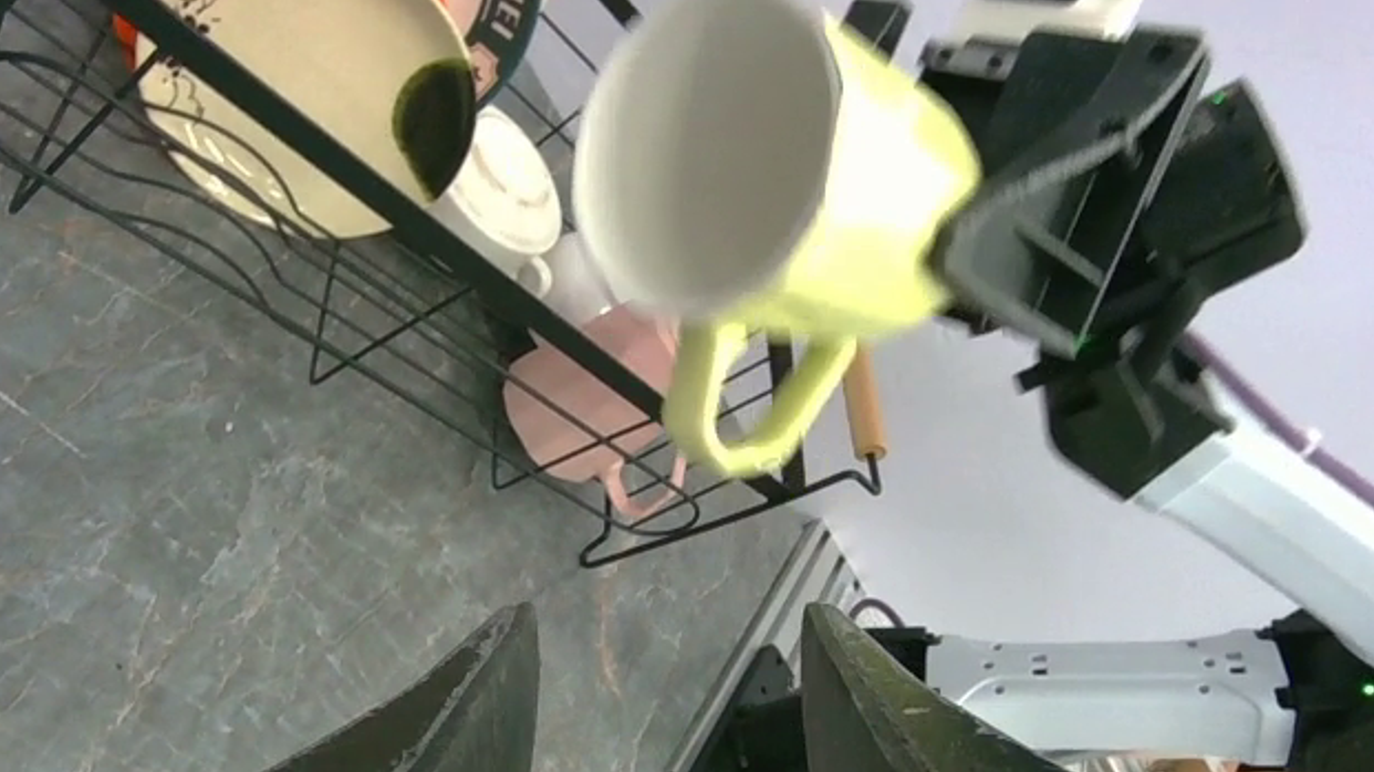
If you numbered the yellow-green mug at <773, 160> and the white mug at <498, 206> from left to right, which would get number 1: the yellow-green mug at <773, 160> or the white mug at <498, 206>?
The white mug
From the camera's view, the white mug at <498, 206> is on which side of the yellow-green mug at <773, 160>: left or right?
Left
Drag the plate at <337, 29> horizontally toward the nearest side edge of the frame. Which of its sides is at the back, right or left?
Right
Considering only the white mug at <498, 206> and the yellow-green mug at <773, 160>, is the yellow-green mug at <773, 160> in the background or the foreground?
The foreground
